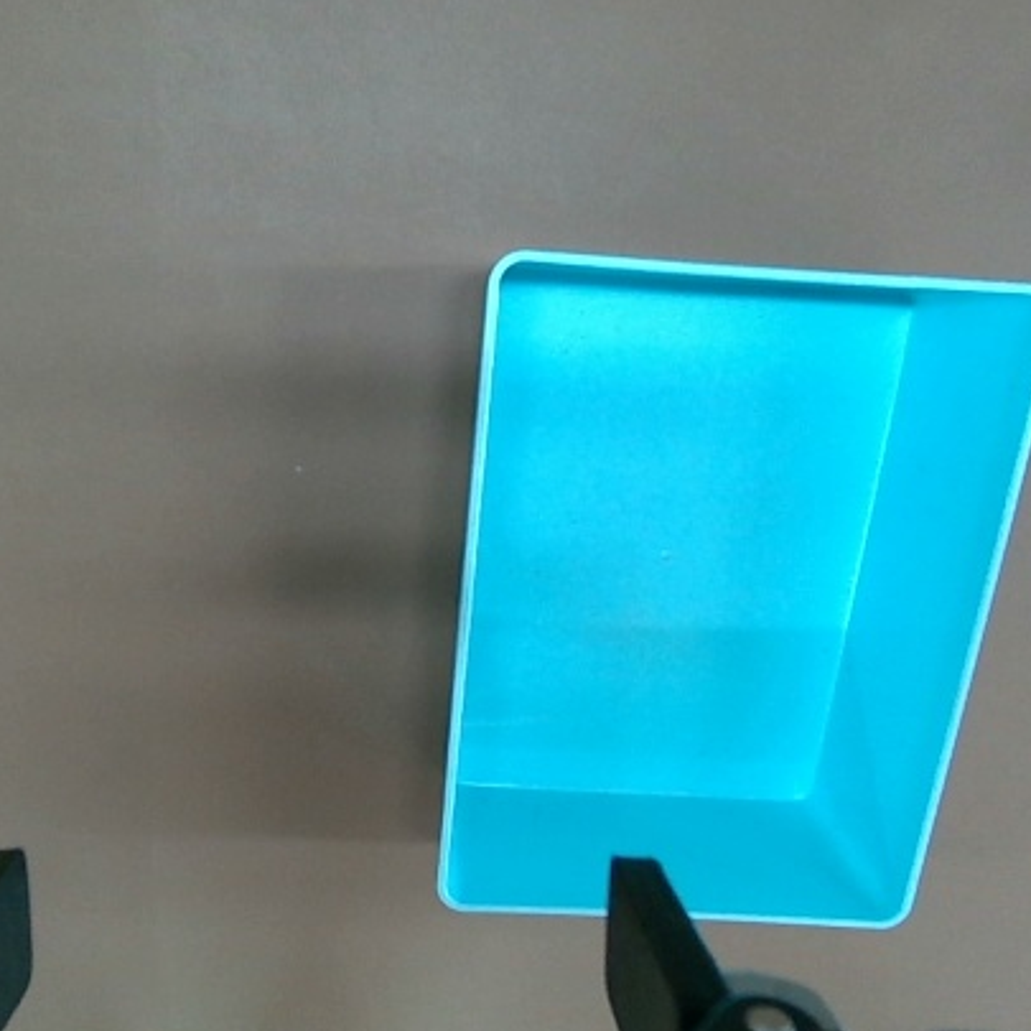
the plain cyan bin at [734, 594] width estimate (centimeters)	25.1
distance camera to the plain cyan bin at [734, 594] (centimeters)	55.0
